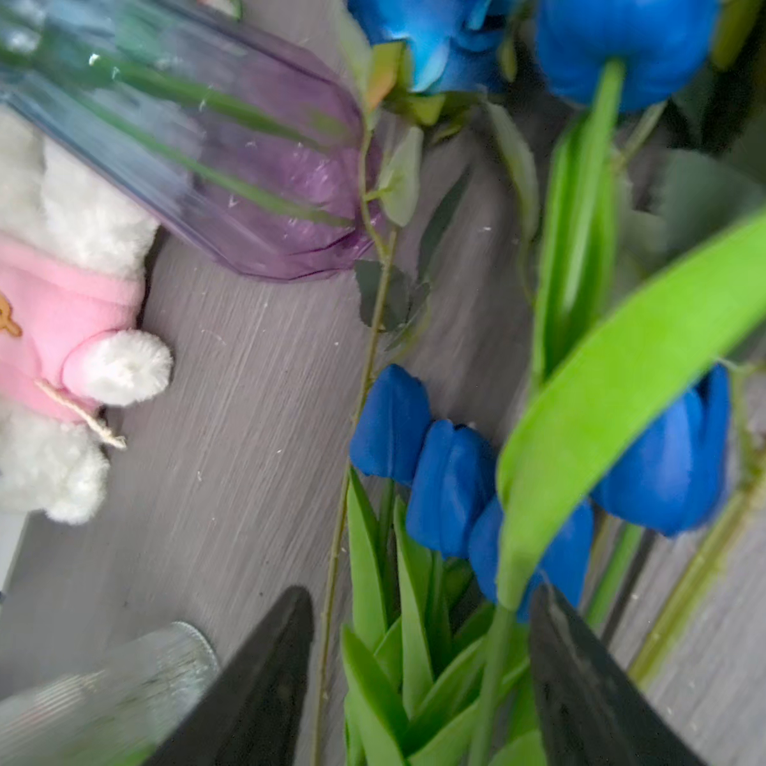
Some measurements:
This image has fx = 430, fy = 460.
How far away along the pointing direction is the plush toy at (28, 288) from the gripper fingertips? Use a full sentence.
The approach-axis offset between the TCP and the plush toy at (28, 288) is 19.6cm.
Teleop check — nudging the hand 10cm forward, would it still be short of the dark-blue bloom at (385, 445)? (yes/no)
No
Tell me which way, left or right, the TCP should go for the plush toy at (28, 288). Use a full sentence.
With respect to the fingers, the plush toy at (28, 288) is located on the left.
